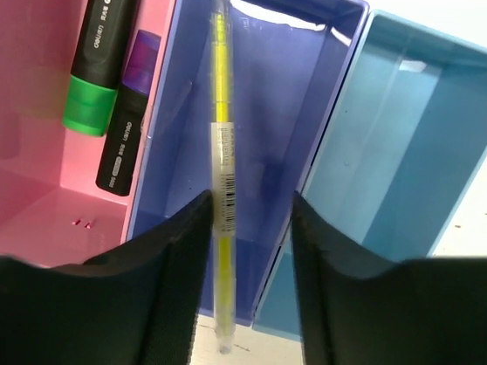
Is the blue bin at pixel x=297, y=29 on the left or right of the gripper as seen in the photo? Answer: Right, judging by the image.
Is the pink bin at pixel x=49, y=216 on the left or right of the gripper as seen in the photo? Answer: Left, judging by the image.
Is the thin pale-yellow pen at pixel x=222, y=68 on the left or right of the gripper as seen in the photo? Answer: Left, judging by the image.
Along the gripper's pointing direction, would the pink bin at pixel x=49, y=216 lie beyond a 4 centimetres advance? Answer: no
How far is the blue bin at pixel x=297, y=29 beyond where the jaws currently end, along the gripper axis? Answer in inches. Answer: Approx. 4.1 inches.
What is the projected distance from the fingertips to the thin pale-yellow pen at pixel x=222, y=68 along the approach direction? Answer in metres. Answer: 0.036 metres forward.
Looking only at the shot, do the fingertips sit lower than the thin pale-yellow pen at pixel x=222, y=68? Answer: Yes.
